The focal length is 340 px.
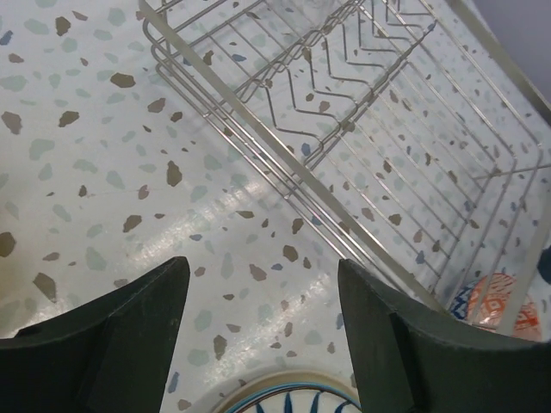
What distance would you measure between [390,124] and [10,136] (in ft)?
1.336

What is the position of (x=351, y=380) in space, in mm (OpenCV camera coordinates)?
(72, 175, 339)

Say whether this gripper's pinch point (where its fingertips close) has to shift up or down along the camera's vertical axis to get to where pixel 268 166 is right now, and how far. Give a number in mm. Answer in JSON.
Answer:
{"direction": "up", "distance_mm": 67}

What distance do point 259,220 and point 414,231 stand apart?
0.667 ft

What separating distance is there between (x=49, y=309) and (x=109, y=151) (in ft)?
0.454

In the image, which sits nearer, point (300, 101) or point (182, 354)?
point (182, 354)

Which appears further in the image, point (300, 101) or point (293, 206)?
point (300, 101)

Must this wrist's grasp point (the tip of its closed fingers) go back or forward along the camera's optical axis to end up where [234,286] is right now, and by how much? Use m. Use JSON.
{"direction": "forward", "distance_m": 0.167}

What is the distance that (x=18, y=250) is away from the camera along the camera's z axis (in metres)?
0.258

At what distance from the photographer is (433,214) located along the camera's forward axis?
0.435 metres

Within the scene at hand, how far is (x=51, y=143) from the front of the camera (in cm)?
28.3

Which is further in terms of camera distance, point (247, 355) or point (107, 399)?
point (247, 355)

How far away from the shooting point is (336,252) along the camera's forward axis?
1.201ft

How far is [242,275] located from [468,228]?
32.4cm

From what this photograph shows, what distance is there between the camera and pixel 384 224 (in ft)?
1.313

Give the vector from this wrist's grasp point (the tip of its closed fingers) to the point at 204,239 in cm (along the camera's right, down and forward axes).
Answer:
(-6.4, 0.4, 16.6)

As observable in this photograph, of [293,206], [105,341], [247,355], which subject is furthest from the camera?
[293,206]

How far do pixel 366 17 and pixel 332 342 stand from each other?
1.420 ft

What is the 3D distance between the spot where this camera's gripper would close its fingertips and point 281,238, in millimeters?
197

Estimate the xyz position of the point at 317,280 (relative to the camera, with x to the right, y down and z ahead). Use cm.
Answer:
(3.8, 7.5, 35.0)

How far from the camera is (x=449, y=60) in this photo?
1.722ft

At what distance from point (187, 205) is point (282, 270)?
113mm

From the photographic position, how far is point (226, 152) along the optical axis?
34.3cm

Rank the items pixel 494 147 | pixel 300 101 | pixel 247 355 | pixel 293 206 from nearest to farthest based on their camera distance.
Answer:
pixel 247 355 < pixel 293 206 < pixel 300 101 < pixel 494 147

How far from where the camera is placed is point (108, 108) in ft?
1.009

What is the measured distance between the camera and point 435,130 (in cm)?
47.3

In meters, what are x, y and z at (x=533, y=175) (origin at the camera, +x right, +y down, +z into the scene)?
(0.412, -0.054, 0.541)
